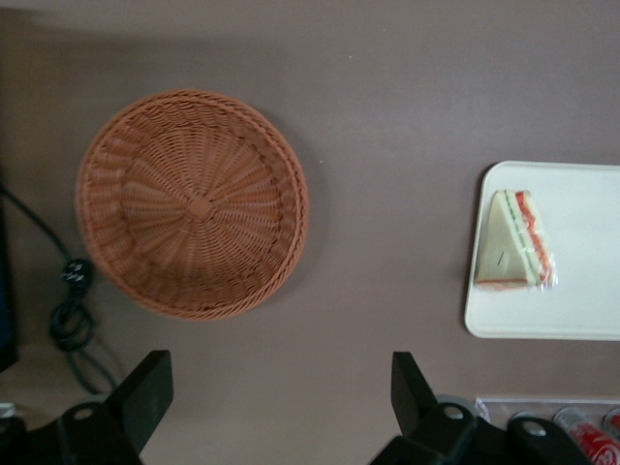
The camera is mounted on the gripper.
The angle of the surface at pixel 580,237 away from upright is 90 degrees.
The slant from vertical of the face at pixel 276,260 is 29 degrees.
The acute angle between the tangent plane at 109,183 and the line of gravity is 37 degrees.
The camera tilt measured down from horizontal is 79 degrees.
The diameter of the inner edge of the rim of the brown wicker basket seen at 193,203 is 27.5cm.
